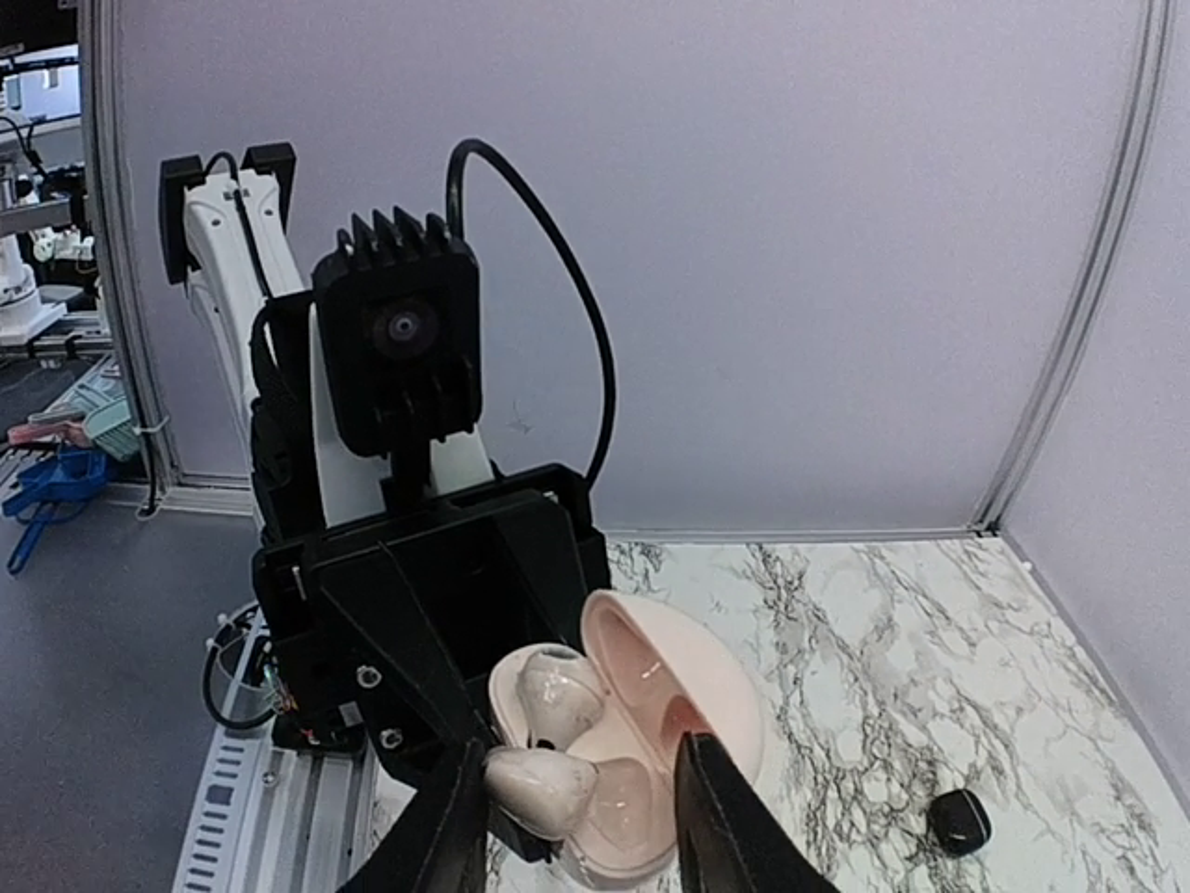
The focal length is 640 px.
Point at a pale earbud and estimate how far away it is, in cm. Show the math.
Pixel: (560, 689)
Edge pixels: (523, 705), (602, 688)
Size in pixels = √((602 − 523)² + (705 − 688)²) = 81 px
True size ≈ 1.4 cm
Depth = focal length × true size / size in pixels = 640 × 1.4 / 81 = 11.1 cm
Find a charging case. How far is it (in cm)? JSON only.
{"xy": [672, 679], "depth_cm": 10.0}
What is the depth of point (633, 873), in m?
0.086
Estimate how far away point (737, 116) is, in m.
0.484
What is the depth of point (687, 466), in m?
0.668
